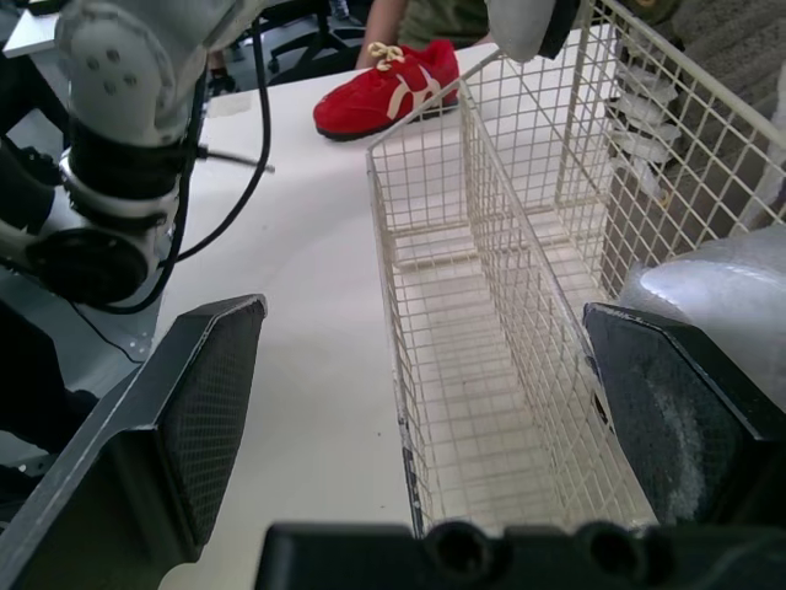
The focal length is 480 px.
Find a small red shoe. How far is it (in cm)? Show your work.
Location: (408, 76)
Edges: (318, 130), (443, 41)
Size in pixels = sqrt((443 - 318)**2 + (130 - 41)**2) = 153 px
Real size ~ 17.8 cm
Depth = focal length * real size / size in pixels = 480 * 17.8 / 153 = 55.8 cm
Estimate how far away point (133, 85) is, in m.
0.221
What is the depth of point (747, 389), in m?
0.064
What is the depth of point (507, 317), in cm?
32.0
